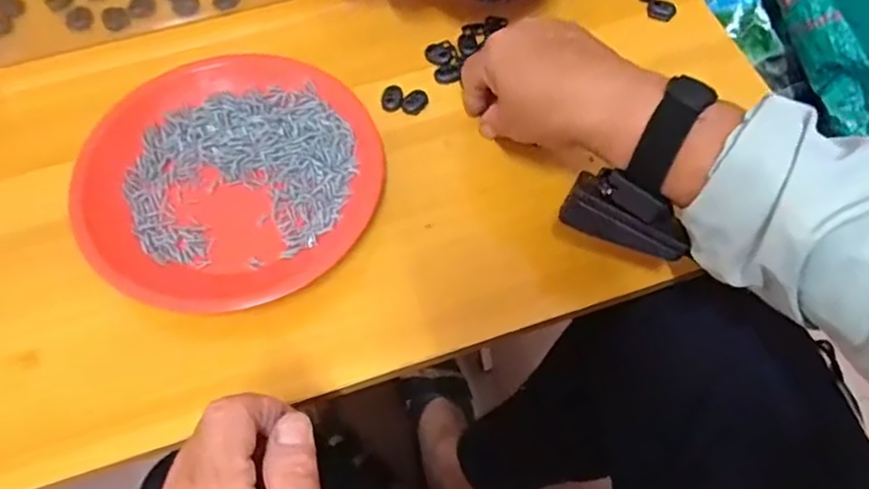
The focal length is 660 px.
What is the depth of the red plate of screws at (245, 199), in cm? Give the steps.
Edges: (71, 182), (384, 182)
Physical span ≈ 21.0 cm
Apparent span = 384 − 71 = 313 px
Depth = focal length × physical span ÷ apparent span = 660 × 21.0 ÷ 313 = 44.3 cm
